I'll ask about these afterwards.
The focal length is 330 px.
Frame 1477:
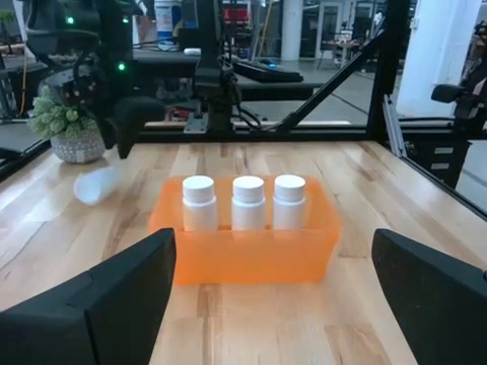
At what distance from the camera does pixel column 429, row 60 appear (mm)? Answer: ~2886 mm
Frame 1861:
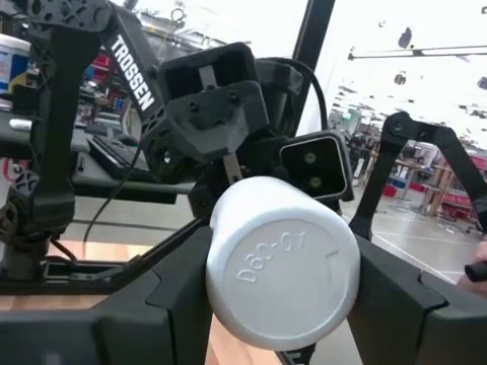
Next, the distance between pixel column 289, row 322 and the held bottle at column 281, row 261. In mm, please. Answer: ~16 mm
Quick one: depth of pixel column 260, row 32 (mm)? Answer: ~4218 mm
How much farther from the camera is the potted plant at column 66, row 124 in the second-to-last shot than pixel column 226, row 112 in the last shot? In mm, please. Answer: 410 mm
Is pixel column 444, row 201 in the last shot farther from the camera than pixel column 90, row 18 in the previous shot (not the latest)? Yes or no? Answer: Yes
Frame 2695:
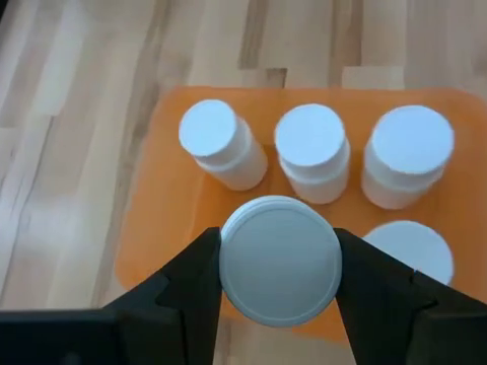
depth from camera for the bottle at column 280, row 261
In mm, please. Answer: ~104 mm
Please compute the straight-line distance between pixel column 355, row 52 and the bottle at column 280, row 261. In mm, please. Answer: ~224 mm
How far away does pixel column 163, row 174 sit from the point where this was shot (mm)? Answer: ~294 mm
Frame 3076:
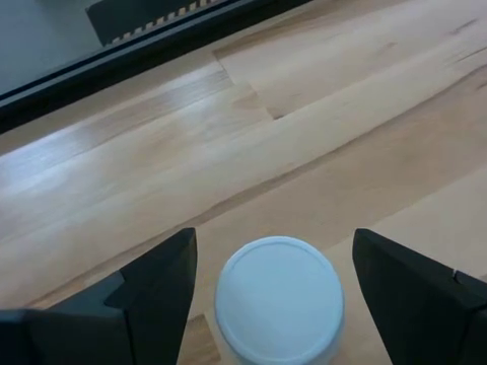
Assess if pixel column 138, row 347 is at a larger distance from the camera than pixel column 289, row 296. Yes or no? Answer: No
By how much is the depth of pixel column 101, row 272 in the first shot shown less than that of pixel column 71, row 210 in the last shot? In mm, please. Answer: 131 mm
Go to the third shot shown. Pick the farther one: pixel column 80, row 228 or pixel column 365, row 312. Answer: Pixel column 80, row 228
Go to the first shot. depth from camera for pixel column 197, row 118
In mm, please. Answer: ~795 mm
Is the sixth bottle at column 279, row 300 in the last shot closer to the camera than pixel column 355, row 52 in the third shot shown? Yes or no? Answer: Yes
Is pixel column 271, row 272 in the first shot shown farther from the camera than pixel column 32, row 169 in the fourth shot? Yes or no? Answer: Yes
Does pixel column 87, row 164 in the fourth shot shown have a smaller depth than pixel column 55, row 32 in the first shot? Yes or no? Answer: Yes
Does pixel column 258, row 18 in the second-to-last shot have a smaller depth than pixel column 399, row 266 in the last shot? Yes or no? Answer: No
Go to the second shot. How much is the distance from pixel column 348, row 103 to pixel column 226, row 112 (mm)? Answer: ~4920 mm
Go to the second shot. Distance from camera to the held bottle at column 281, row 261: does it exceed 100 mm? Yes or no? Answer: No
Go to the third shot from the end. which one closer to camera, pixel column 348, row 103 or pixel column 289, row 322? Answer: Pixel column 289, row 322
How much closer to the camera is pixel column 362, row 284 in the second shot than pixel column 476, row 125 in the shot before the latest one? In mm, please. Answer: 148 mm
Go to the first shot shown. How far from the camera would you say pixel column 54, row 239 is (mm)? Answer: ~427 mm
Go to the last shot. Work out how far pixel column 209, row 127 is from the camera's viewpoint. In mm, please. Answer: ~226 mm
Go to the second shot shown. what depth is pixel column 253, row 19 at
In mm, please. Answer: ~4204 mm
